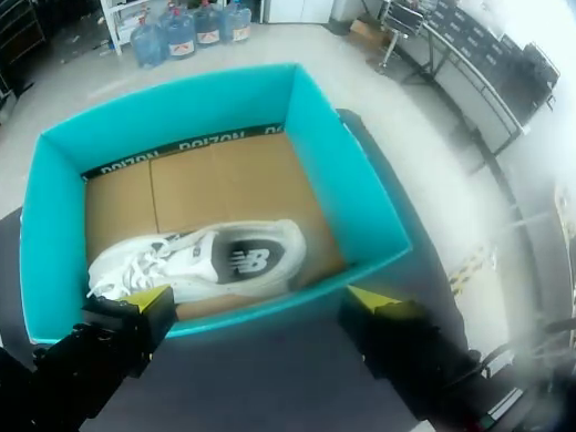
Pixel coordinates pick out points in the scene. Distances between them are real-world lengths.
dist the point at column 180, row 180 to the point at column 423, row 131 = 204.9 centimeters
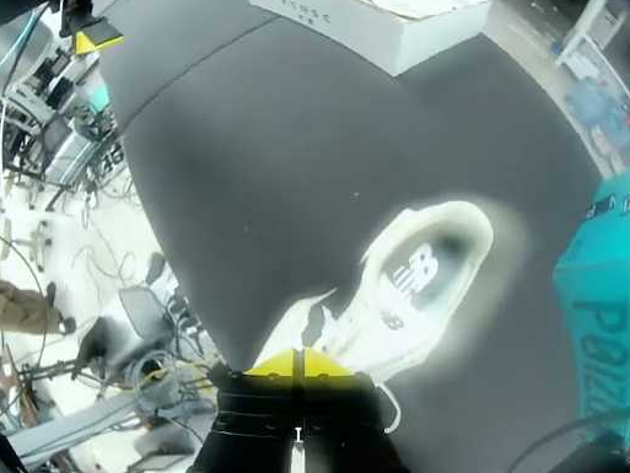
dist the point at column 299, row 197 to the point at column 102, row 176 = 167.8 centimeters
